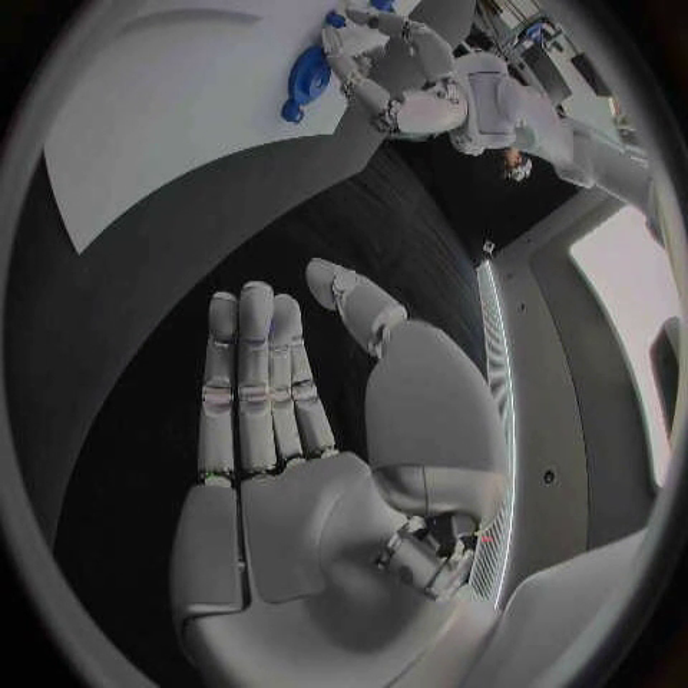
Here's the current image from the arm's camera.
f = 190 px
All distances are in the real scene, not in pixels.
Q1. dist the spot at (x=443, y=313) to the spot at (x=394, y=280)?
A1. They're about 47.6 centimeters apart.

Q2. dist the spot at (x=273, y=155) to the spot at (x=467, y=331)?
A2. They're about 165.2 centimeters apart.

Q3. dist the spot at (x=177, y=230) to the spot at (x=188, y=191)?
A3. They're about 4.0 centimeters apart.

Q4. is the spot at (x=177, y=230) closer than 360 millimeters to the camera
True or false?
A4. true

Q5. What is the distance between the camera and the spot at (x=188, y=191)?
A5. Around 13.4 centimeters.

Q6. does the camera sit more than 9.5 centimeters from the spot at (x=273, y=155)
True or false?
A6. true

